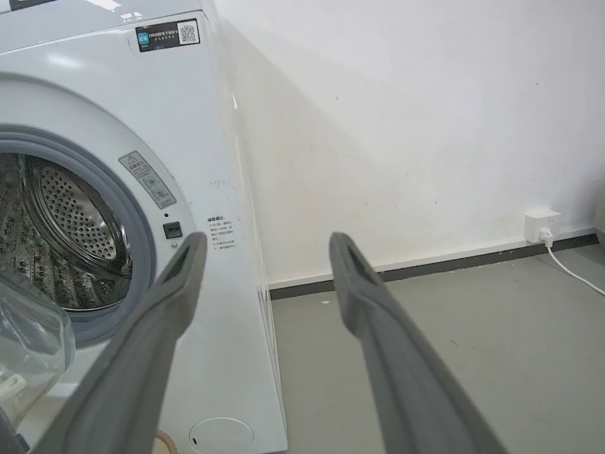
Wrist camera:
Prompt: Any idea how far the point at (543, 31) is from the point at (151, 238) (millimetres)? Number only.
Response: 1071

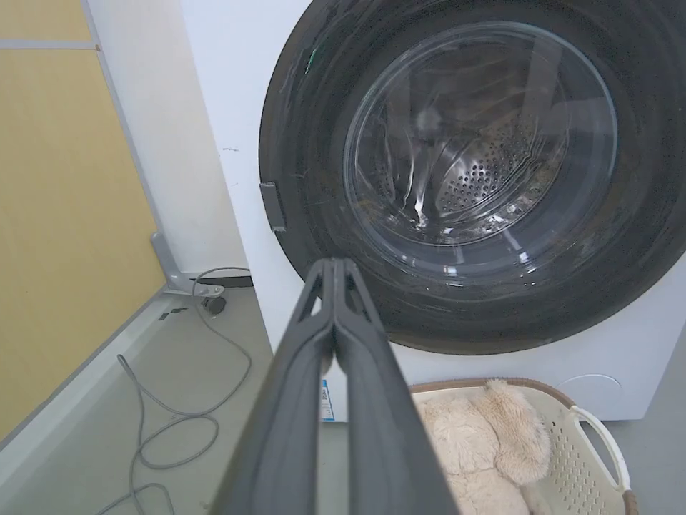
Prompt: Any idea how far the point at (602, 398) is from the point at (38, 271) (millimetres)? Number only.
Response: 1098

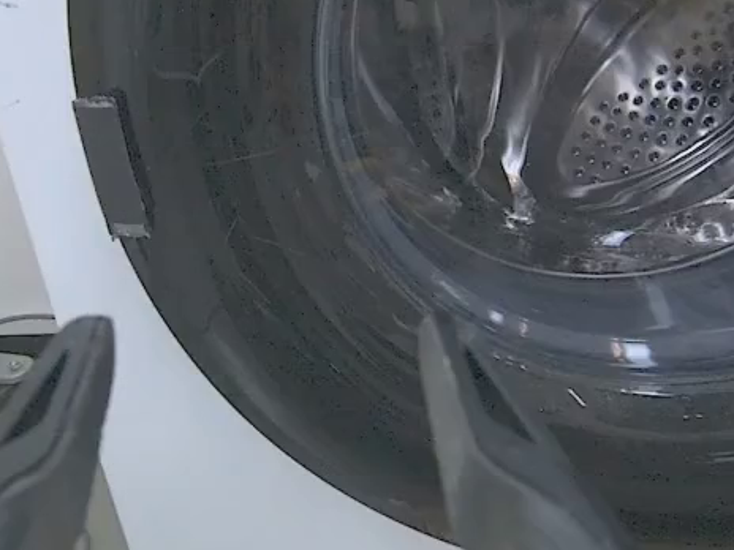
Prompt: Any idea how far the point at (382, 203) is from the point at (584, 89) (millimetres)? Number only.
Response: 106

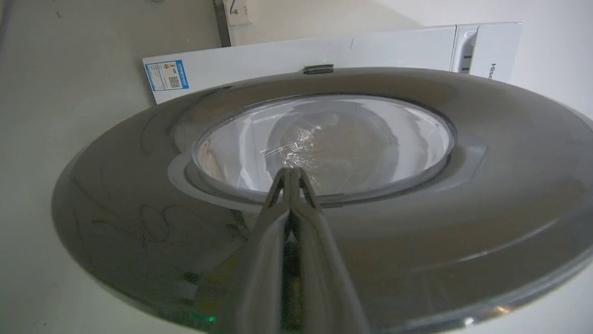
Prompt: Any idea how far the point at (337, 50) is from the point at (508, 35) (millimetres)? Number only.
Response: 366

